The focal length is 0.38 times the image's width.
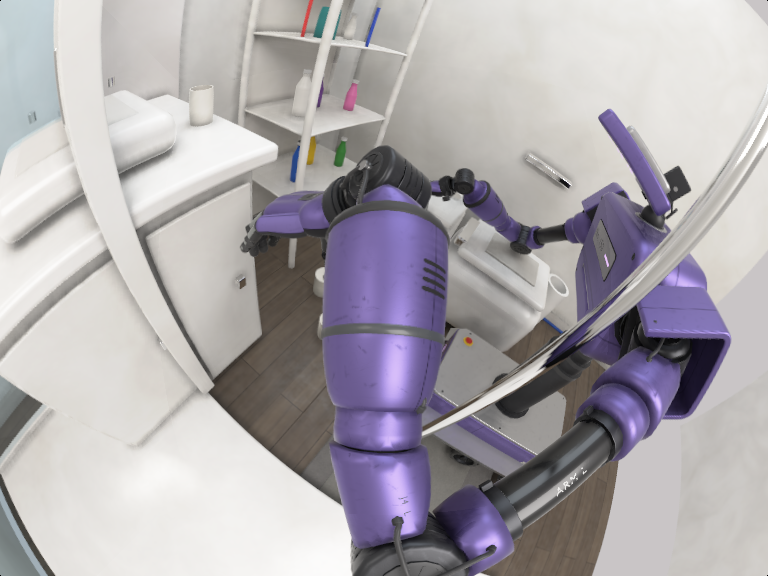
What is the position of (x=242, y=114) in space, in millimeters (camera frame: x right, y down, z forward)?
(-651, -798, 1050)

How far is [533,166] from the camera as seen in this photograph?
1.375 meters

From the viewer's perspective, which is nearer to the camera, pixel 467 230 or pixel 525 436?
pixel 525 436

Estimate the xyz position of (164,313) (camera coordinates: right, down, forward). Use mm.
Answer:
(-506, 59, 531)

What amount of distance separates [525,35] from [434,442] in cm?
203.4

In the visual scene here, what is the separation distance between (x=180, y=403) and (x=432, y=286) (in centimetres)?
107.7

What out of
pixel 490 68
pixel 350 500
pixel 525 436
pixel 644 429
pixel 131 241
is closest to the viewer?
pixel 350 500

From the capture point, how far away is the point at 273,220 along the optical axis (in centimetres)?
44.0

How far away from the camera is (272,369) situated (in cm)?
114.1

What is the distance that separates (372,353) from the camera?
9.32 inches

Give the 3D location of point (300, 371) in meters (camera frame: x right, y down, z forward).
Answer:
(-0.361, 0.361, 1.177)

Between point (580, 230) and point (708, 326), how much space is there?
78.6cm

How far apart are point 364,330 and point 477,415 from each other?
907 mm

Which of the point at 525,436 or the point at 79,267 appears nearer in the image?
the point at 79,267

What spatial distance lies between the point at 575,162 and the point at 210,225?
65.65 inches

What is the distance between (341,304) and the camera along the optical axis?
261 mm

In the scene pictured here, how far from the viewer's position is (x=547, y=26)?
854 millimetres

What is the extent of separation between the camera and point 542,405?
1.058 metres

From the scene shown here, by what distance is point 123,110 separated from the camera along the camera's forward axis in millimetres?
356

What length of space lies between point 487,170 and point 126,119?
5.536 ft

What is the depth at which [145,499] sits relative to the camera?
22.08 inches

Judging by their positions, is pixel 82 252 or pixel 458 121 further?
pixel 458 121

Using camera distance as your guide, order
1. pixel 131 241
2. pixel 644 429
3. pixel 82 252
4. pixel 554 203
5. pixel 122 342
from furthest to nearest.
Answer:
pixel 554 203
pixel 122 342
pixel 131 241
pixel 82 252
pixel 644 429
